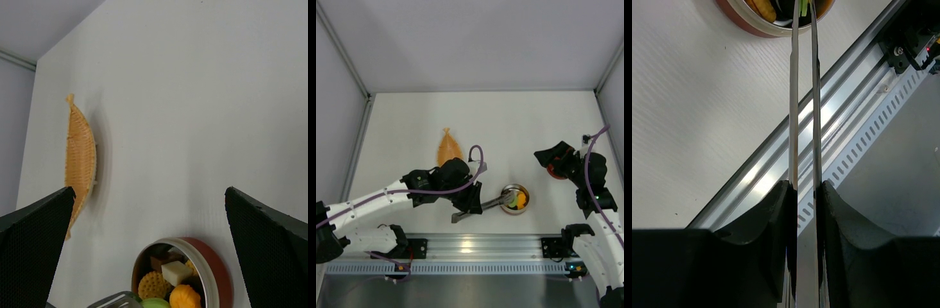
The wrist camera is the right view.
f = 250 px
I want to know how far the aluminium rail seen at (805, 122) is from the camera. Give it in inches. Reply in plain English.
Looks like 12.3 inches.

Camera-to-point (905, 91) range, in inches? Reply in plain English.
It's 15.0 inches away.

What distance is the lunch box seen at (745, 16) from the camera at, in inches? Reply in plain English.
Looks like 8.1 inches.

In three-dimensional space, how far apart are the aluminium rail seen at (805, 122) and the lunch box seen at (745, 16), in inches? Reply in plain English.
It's about 5.6 inches.

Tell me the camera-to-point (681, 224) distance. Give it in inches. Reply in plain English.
I'd estimate 10.9 inches.

